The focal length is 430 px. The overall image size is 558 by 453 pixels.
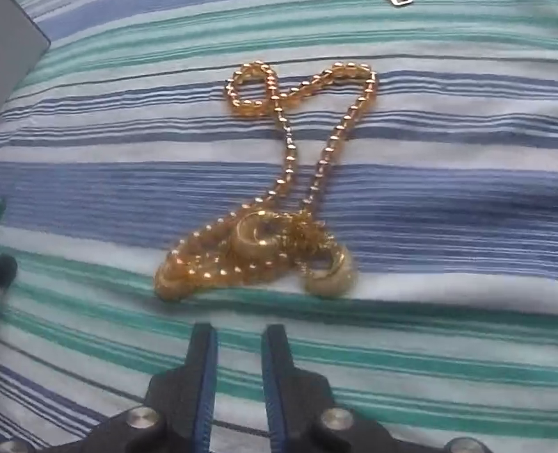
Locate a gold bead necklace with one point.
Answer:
[286, 201]

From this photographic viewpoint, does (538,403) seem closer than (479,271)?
Yes

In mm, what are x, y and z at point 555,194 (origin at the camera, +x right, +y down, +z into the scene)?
(123, -13, 160)

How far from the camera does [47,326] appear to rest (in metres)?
0.21

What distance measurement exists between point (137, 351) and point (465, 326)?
0.15 m

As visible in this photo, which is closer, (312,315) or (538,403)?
(538,403)

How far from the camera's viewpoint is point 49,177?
0.27 meters

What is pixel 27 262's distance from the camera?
23.9 cm

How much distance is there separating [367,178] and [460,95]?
0.07 metres

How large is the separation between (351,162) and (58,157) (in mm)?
206

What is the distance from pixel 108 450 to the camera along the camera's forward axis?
0.06 m

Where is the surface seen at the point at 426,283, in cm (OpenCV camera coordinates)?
(6.0, 2.3, 16.4)

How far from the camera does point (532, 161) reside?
0.559ft

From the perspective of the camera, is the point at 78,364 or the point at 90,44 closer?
the point at 78,364

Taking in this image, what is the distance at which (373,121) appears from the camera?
0.669 ft

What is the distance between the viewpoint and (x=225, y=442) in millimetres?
159

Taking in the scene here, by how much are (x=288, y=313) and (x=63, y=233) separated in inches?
6.00

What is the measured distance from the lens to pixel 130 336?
19.4 centimetres
